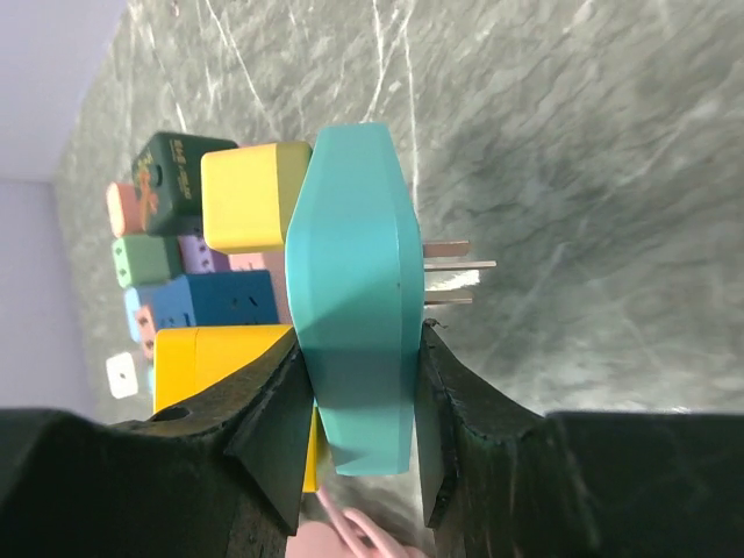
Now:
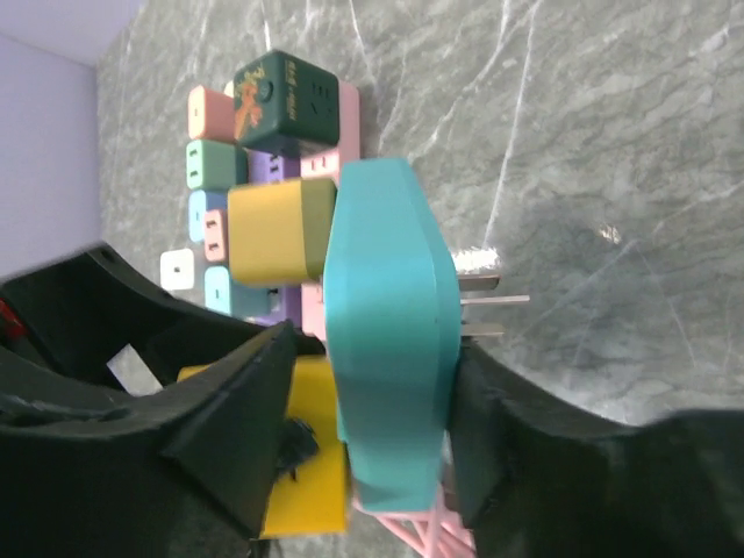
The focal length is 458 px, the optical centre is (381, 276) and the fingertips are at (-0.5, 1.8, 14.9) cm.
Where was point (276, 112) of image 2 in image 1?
[169, 194]
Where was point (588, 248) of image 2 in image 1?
[518, 263]
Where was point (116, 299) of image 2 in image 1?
out of view
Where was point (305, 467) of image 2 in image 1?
out of view
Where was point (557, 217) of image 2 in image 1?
[479, 237]
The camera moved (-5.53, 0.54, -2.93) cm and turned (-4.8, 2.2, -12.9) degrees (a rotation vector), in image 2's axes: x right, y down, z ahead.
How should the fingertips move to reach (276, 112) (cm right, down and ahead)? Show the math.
Match in image 1: (169, 194)
Lens distortion: small
Corrected for the turn = (169, 194) rotated by (4.8, -2.2, 12.9) degrees = (171, 102)
Shift in x = 171 − 276 = -105 px
Pixels from centre = 171 − 381 = -210 px
Depth = (focal length × move right − pixels from centre × move ahead) ÷ shift = (458 × (-5.53) − (-210) × (-2.93)) ÷ (-105) = (-2532.74 − 615.3) ÷ (-105) = -3148.04 ÷ (-105) = 30.0 cm
Right of the camera = (x − centre x) × depth ÷ focal length = (276 − 381) × 30.0 ÷ 458 = -6.9 cm
Down from the camera = (y − centre y) × depth ÷ focal length = (112 − 276) × 30.0 ÷ 458 = -10.7 cm
Offset = (right, down, depth) − fingertips = (-6.9, -10.7, 30.0) − (-0.5, 1.8, 14.9) = (-6.4, -12.5, 15.1) cm
Is that point where the fingertips would close? no
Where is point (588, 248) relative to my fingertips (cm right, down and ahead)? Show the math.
Match in image 1: (518, 263)
Lens distortion: small
Corrected for the turn = (518, 263) rotated by (4.8, -2.2, 12.9) degrees = (503, 254)
Shift in x = 503 − 588 = -85 px
Pixels from centre = 503 − 381 = 122 px
Depth = (focal length × move right − pixels from centre × move ahead) ÷ shift = (458 × (-5.53) − 122 × (-2.93)) ÷ (-85) = (-2532.74 − (-357.46)) ÷ (-85) = -2175.28 ÷ (-85) = 25.6 cm
Right of the camera = (x − centre x) × depth ÷ focal length = (588 − 381) × 25.6 ÷ 458 = 11.6 cm
Down from the camera = (y − centre y) × depth ÷ focal length = (248 − 276) × 25.6 ÷ 458 = -1.6 cm
Offset = (right, down, depth) − fingertips = (11.6, -1.6, 25.6) − (-0.5, 1.8, 14.9) = (12.1, -3.4, 10.7) cm
Is that point where the fingertips would close? no
